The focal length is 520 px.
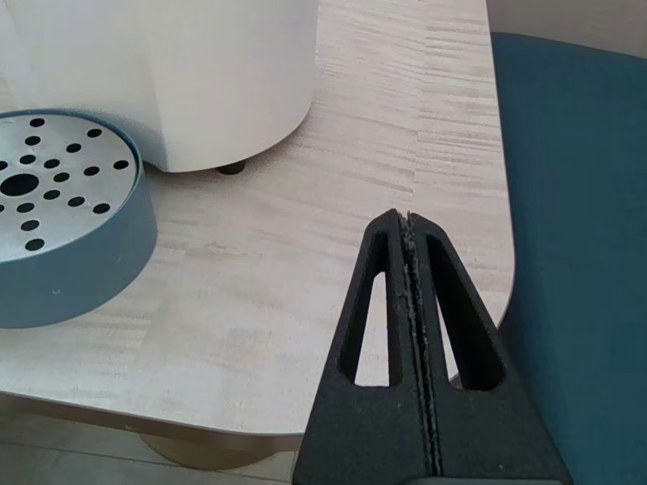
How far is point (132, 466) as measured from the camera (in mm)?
946

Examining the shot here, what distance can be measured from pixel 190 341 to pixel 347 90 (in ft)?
0.869

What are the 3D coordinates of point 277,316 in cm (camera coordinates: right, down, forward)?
(-2.5, 4.1, 28.5)

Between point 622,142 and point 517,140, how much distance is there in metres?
0.196

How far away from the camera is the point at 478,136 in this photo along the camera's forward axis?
0.406 metres

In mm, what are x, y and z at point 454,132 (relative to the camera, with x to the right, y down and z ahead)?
(105, -88, 408)

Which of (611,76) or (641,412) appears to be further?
(611,76)

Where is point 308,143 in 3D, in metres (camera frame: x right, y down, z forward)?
(-0.011, -0.074, 0.391)

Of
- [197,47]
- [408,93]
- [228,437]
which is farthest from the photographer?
[408,93]

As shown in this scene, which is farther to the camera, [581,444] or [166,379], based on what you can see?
[581,444]

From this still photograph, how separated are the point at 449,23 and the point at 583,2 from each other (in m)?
0.859

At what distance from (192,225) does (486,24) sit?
402 mm

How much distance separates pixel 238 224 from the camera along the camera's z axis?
332 mm

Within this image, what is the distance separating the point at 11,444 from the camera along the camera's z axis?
973 millimetres

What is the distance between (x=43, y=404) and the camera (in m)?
0.253

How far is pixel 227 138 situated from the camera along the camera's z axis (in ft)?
1.099

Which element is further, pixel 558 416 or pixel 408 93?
pixel 558 416

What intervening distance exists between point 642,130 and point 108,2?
3.208ft

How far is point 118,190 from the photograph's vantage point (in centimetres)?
27.7

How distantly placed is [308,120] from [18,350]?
25.3 centimetres

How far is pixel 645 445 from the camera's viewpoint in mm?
526

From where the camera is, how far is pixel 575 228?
2.477 ft

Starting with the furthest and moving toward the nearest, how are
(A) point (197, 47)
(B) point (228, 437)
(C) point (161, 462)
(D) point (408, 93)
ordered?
(C) point (161, 462) > (D) point (408, 93) > (A) point (197, 47) > (B) point (228, 437)
